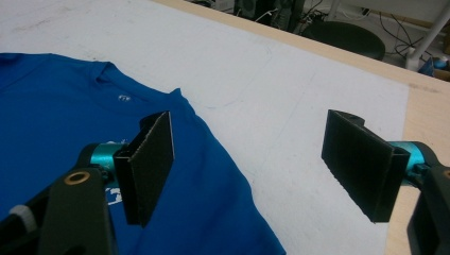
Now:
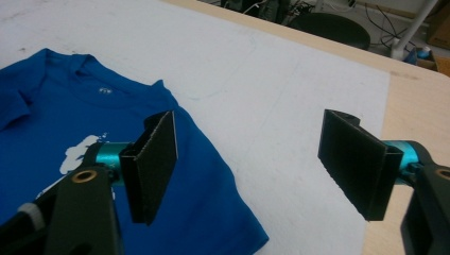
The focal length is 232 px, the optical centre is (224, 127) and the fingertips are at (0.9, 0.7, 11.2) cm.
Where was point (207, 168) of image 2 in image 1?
[223, 178]
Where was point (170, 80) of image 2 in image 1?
[187, 88]
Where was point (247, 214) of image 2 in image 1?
[263, 226]
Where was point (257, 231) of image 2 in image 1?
[274, 244]
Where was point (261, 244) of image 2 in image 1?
out of view
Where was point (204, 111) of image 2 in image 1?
[220, 120]
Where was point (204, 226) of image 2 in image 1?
[219, 238]
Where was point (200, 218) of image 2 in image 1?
[215, 229]
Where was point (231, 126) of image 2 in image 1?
[248, 137]
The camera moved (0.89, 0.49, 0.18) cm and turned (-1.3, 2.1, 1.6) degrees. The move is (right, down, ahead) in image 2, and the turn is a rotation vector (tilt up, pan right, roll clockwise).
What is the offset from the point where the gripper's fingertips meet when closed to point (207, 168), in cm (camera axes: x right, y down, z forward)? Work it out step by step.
Match in image 1: (223, 178)
Lens distortion: small
Without the rotation = (223, 178) rotated by (1.3, -2.1, -1.6) degrees = (216, 173)
Disparity in x = 216 - 207 = 9 px, too small to triangulate
Estimated depth ≈ 21.7 cm
Right of the camera = (x - centre x) * depth / focal length = (207 - 224) * 21.7 / 232 = -1.6 cm
Down from the camera = (y - centre y) * depth / focal length = (168 - 127) * 21.7 / 232 = 3.8 cm
From the fingertips = (right, down, depth) - fingertips = (-1.6, 3.8, 21.7) - (0.9, 0.7, 11.2) = (-2.5, 3.1, 10.5) cm
Would closing now pinch that exact spot? no
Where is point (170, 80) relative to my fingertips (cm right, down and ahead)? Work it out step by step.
Match in image 1: (187, 88)
Lens distortion: small
Without the rotation = (187, 88) rotated by (1.3, -2.1, -1.6) degrees = (177, 83)
Disparity in x = 177 - 170 = 7 px, too small to triangulate
Estimated depth ≈ 30.9 cm
Right of the camera = (x - centre x) * depth / focal length = (170 - 224) * 30.9 / 232 = -7.2 cm
Down from the camera = (y - centre y) * depth / focal length = (80 - 127) * 30.9 / 232 = -6.3 cm
From the fingertips = (right, down, depth) - fingertips = (-7.2, -6.3, 30.9) - (0.9, 0.7, 11.2) = (-8.1, -7.0, 19.7) cm
Would closing now pinch that exact spot? no
